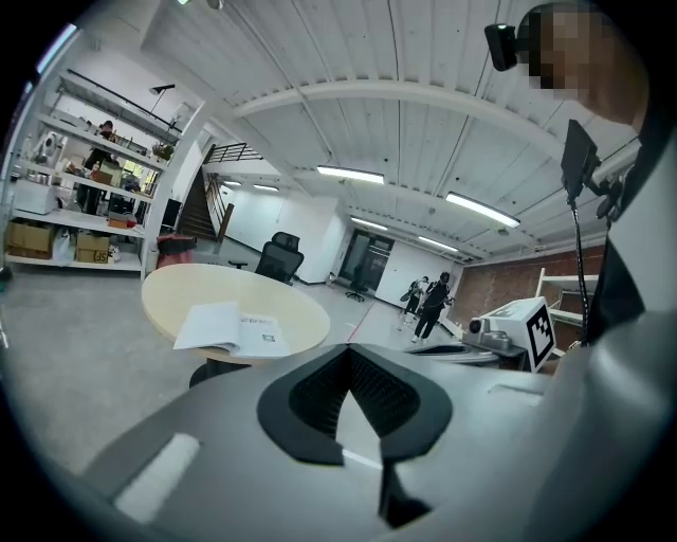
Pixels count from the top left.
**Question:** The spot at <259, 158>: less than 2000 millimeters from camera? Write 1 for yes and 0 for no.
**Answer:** 0

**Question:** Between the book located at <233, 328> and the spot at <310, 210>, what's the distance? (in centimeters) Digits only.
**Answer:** 480.2

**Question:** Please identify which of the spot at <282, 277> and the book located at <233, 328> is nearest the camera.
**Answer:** book located at <233, 328>

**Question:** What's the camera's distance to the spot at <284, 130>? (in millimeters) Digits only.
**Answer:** 2176

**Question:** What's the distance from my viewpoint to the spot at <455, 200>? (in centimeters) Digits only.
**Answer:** 191.2

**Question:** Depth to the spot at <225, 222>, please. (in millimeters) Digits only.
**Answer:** 4228

